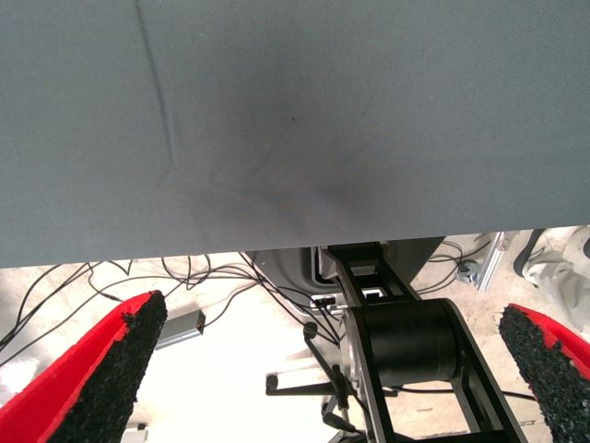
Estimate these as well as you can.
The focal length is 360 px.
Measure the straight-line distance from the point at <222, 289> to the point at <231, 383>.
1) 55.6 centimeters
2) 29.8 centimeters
1) 55.6 centimeters

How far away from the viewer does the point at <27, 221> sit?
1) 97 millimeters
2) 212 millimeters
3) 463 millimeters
2) 212 millimeters

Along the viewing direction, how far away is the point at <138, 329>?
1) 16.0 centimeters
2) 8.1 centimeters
2) 8.1 centimeters

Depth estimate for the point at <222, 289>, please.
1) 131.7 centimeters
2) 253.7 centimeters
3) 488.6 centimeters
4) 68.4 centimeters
1) 131.7 centimeters

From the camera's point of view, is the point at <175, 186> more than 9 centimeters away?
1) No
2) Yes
2) Yes

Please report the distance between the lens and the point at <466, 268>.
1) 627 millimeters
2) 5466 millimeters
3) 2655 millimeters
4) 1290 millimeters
4) 1290 millimeters

